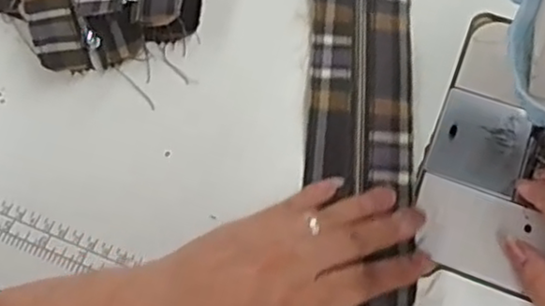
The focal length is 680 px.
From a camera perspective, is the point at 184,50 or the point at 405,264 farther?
the point at 184,50

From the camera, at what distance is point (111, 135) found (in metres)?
0.43

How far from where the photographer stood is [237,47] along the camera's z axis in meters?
0.46

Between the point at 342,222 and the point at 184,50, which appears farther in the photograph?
the point at 184,50

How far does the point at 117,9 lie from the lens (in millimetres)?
447

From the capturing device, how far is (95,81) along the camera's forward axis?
44.9 centimetres

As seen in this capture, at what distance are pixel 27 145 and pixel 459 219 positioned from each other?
0.27 meters

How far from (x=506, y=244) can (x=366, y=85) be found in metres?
0.13

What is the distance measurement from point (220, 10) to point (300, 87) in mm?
80

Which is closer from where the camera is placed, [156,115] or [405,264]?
[405,264]

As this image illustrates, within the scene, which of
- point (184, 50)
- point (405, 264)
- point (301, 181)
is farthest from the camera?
point (184, 50)

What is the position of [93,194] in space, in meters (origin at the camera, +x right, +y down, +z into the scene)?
(-0.109, 0.025, 0.417)

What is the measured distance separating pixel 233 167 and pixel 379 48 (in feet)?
0.42

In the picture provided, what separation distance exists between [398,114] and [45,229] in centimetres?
22.8

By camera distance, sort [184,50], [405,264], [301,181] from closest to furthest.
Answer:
[405,264]
[301,181]
[184,50]

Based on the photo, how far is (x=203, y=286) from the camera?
33.5cm

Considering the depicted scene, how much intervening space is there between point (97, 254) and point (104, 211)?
0.03m

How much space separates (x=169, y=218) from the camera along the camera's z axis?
1.351 feet

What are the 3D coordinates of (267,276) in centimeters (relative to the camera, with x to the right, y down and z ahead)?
(-0.2, 6.2, 34.6)

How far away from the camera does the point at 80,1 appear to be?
453 millimetres

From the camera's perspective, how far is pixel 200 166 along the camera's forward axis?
425 millimetres

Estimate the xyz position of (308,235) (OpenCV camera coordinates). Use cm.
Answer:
(2.0, 4.5, 36.9)

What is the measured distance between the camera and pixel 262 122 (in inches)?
17.10
